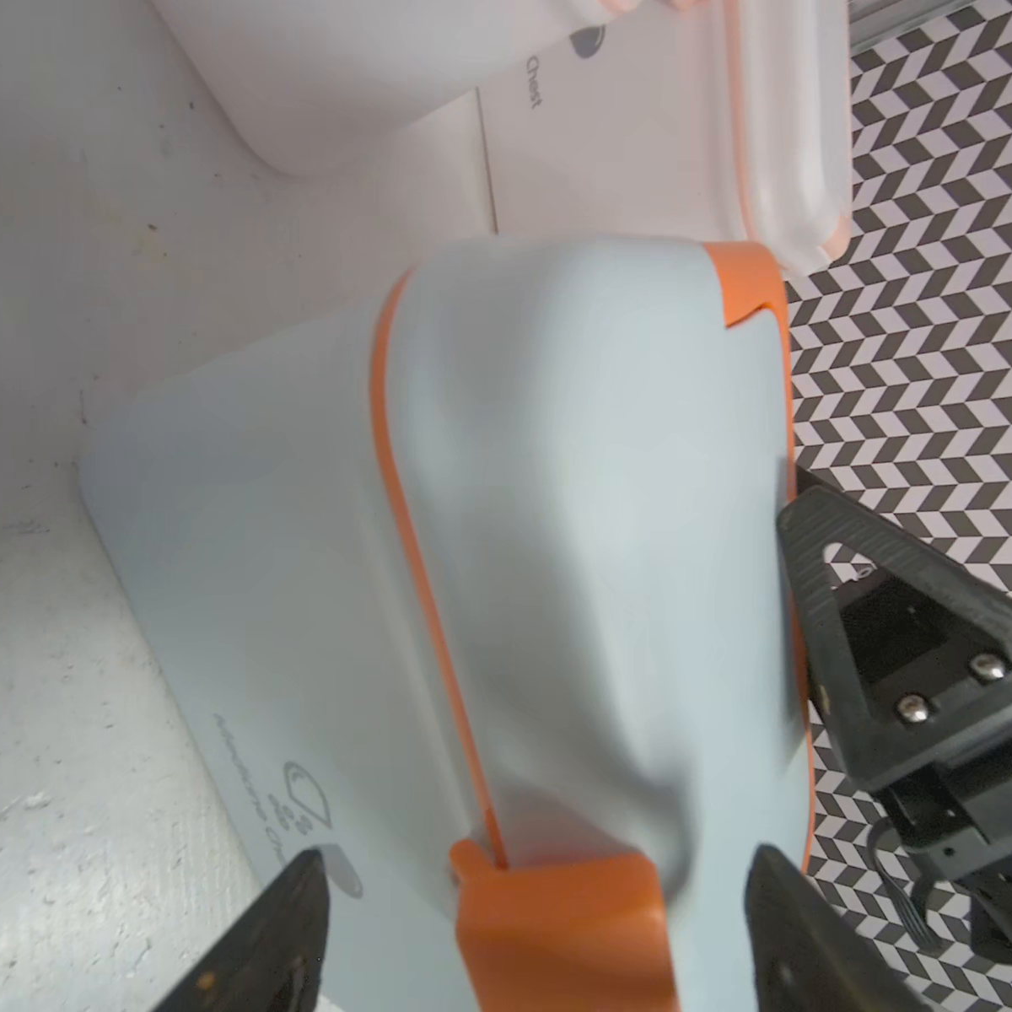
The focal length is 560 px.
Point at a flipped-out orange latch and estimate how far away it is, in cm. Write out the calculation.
Pixel: (559, 929)
Edge pixels: (457, 925), (666, 925)
Size in pixels = 666 − 457 = 209 px
Actual size ≈ 3.1 cm
Depth = focal length × actual size ÷ size in pixels = 560 × 3.1 ÷ 209 = 8.3 cm
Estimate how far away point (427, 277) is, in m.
0.080
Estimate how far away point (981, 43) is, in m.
0.523
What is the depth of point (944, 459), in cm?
56.5
